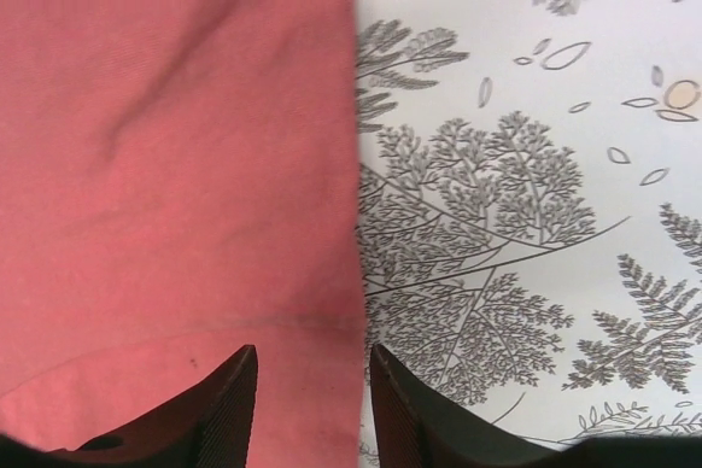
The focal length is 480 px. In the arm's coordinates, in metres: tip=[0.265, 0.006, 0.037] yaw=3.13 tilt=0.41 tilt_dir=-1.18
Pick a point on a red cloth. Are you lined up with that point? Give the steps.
Red cloth: pixel (142, 162)
Spot straight below the gripper: (325, 312)
Gap right in the picture ≈ -0.062 m
Gap up in the picture ≈ 0.052 m
Picture right, in the arm's axes = (cos(yaw), sin(yaw)) = (cos(3.13), sin(3.13)) = (-1.000, 0.012)
Picture up, in the arm's axes = (-sin(yaw), cos(yaw)) = (-0.012, -1.000)
Move = gap right · picture right + gap up · picture up = -0.062 · (-1.000, 0.012) + 0.052 · (-0.012, -1.000) = (0.061, -0.053) m
Target = tip + move = (0.265, 0.006) + (0.061, -0.053) = (0.326, -0.047) m
Length of the move = √(0.061² + (-0.053)²) = 0.081 m
Lined up (within 0.02 m)? 0.081 ≥ 0.02, so no
